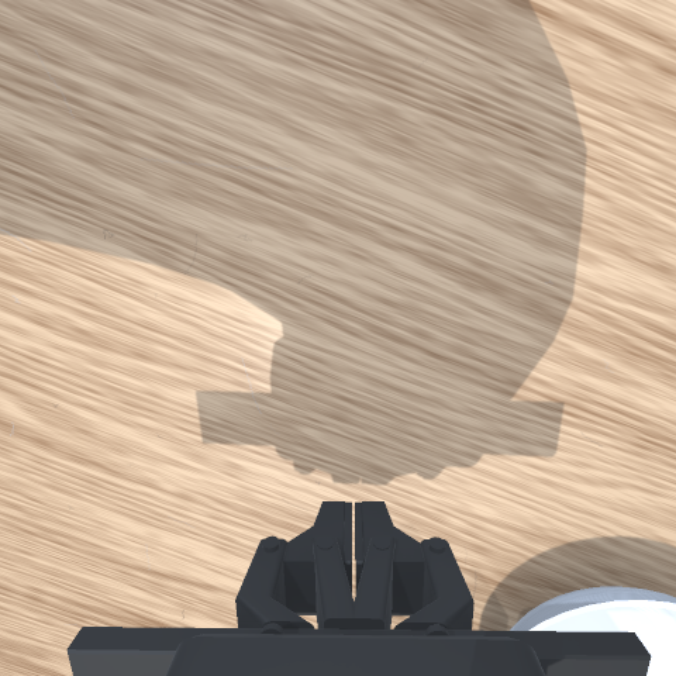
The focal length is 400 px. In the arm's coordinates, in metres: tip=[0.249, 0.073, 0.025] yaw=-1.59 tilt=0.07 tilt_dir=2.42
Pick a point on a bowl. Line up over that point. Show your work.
Bowl: pixel (656, 628)
Where the gripper would land: (356, 478)
Gap right in the image ≈ 0.124 m
Gap up in the image ≈ -0.065 m
Image right, in the arm's axes = (cos(yaw), sin(yaw)) = (cos(-1.59), sin(-1.59)) = (-0.019, -1.000)
Image up, in the arm's axes = (-sin(yaw), cos(yaw)) = (1.000, -0.019)
Move = gap right * image right + gap up * image up = 0.124 * (-0.019, -1.000) + (-0.065) * (1.000, -0.019) = (-0.067, -0.123) m
Target = tip + move = (0.249, 0.073) + (-0.067, -0.123) = (0.182, -0.050) m
Distance to move = sqrt((-0.067)^2 + (-0.123)^2) = 0.140 m
Already lined up (within 0.02 m)? 0.140 >= 0.02, so no
